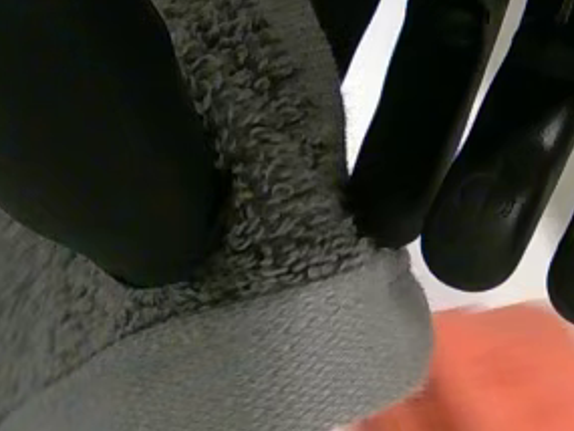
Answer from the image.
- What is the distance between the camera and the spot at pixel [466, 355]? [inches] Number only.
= 14.9
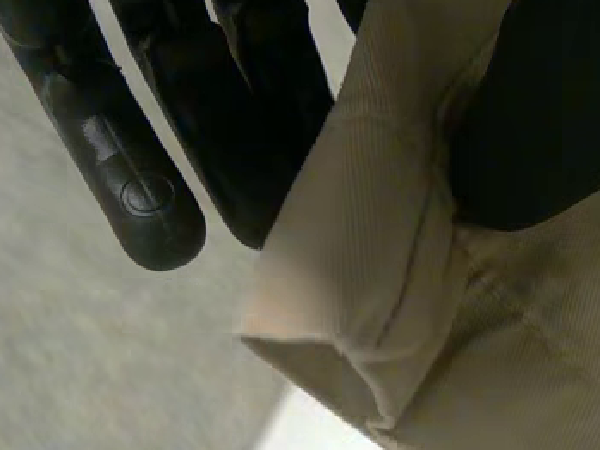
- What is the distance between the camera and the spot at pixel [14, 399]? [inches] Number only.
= 20.4
